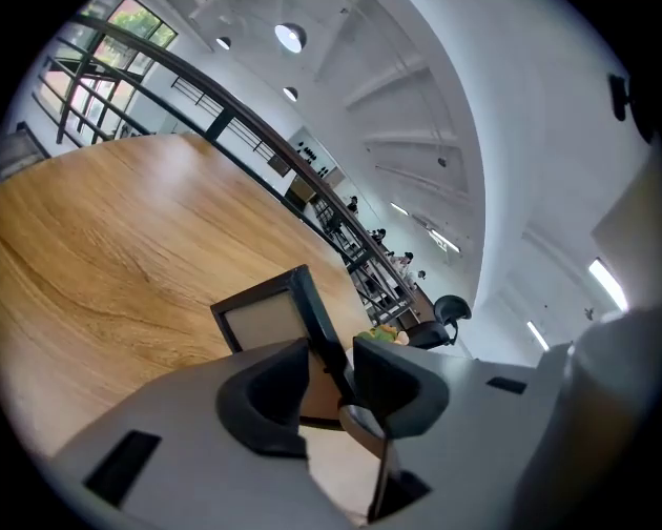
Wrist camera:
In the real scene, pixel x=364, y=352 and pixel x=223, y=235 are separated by 33cm, point to point.
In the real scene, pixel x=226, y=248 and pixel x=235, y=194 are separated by 26cm, point to point.
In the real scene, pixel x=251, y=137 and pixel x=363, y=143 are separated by 377cm, point to point.
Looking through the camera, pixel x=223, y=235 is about 28cm away.
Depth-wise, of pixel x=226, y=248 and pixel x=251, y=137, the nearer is pixel x=226, y=248.
